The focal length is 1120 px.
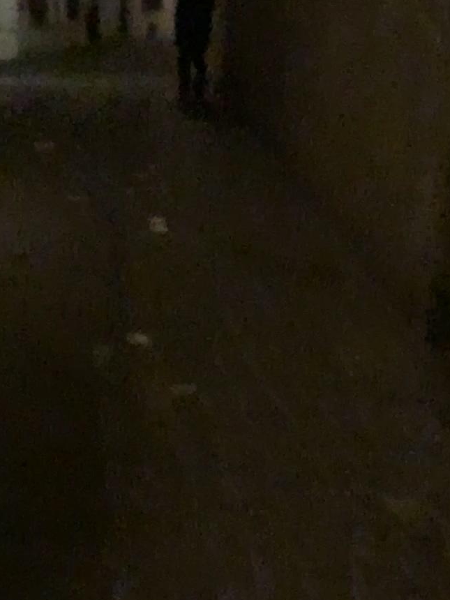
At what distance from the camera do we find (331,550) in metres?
2.70

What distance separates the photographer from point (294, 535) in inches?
109

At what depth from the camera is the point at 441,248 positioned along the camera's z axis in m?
4.05

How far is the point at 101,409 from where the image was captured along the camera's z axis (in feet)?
11.4

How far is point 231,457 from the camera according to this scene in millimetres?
3195

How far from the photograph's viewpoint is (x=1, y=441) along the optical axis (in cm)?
320

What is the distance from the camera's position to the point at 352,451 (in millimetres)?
3245

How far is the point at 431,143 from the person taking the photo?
4158 millimetres

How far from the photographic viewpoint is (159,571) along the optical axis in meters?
2.56
